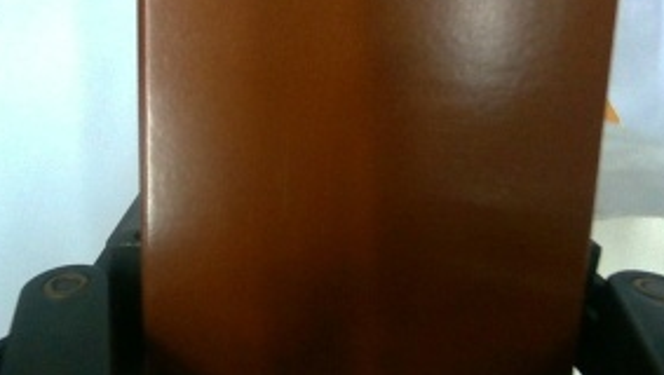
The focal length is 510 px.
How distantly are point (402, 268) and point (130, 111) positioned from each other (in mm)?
192

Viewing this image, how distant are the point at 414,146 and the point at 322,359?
3.3cm

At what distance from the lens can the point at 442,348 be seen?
0.247ft

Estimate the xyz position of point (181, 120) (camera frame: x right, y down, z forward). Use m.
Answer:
(-0.020, -0.009, 0.066)

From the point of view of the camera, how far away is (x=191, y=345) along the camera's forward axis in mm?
72

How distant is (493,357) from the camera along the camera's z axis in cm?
7.6

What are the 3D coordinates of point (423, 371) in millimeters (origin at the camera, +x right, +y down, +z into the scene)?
(13, 26, 76)

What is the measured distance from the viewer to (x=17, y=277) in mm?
238

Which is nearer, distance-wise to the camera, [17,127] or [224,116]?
[224,116]

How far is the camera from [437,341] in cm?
7.5

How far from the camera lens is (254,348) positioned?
73 mm

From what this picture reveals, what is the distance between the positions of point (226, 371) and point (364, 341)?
0.020 m

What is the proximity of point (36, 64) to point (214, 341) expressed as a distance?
20.4 cm

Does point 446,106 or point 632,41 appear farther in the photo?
point 632,41

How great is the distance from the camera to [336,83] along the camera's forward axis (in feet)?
0.220

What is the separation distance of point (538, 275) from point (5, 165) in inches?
9.42

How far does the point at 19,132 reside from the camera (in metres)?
0.224

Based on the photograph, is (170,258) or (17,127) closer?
(170,258)

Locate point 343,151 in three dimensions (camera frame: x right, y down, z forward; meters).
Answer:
(0.001, -0.005, 0.069)

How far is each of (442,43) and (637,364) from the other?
4.6cm

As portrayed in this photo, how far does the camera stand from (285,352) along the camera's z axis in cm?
7.4
